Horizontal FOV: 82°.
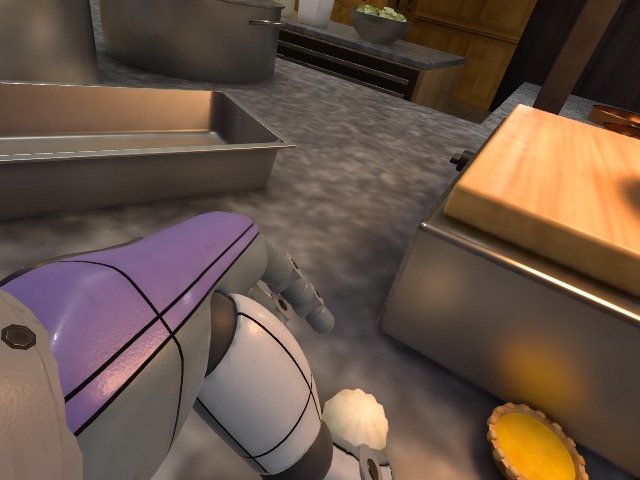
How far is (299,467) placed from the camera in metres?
0.096

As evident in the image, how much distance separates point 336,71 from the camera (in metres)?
1.682

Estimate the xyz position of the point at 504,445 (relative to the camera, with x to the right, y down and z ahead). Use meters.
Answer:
(0.105, 0.117, 0.208)

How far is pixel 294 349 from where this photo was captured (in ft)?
0.315

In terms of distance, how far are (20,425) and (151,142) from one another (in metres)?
0.483

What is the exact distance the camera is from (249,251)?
118mm

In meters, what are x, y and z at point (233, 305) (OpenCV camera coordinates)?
(-0.022, 0.017, 0.092)

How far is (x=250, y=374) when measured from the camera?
0.085 m

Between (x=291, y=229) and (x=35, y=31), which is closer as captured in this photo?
(x=291, y=229)

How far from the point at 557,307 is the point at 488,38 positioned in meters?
6.158

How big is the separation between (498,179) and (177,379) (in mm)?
235

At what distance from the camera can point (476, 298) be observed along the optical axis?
22.5 centimetres

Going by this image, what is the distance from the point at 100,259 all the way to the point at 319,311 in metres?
0.136

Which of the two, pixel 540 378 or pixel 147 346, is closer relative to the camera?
pixel 147 346

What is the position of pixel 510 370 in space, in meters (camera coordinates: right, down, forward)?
(0.121, 0.083, 0.233)

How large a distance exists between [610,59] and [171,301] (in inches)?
247.68

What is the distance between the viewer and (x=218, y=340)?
0.274 ft

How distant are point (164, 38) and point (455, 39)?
5.790 meters

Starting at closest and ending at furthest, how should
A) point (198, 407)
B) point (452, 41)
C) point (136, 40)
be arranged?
1. point (198, 407)
2. point (136, 40)
3. point (452, 41)

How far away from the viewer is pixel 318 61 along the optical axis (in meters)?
1.706

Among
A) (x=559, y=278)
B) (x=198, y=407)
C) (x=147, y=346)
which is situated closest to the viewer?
(x=147, y=346)

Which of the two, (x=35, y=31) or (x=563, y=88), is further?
(x=563, y=88)

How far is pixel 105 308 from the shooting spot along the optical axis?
6.2 cm
